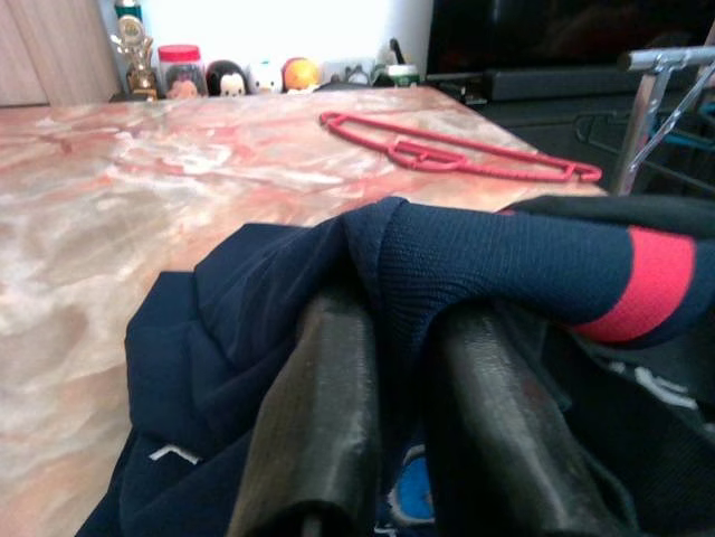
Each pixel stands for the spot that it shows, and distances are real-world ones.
How far off is the spot at <103, 363> from the spot at <110, 93>? Answer: About 92.1 cm.
Judge whether the spot at <652, 417> lies more than 7.2 cm away from the camera. Answer: Yes.
Less than 10 cm from the camera: is that where the spot at <48, 423> is? Answer: No.
Please tell me the depth of the spot at <110, 93> as seen from the camera. Answer: About 96.5 cm.
Depth reading at the spot at <32, 374>? Answer: About 24.4 cm.
When you look at this photo, can you tell me which of the two, the spot at <103, 363> or the spot at <192, 375>, is positioned farther away from the camera that took it? Answer: The spot at <103, 363>.
Distance of the spot at <46, 293> from camera < 49 cm? Answer: Yes.
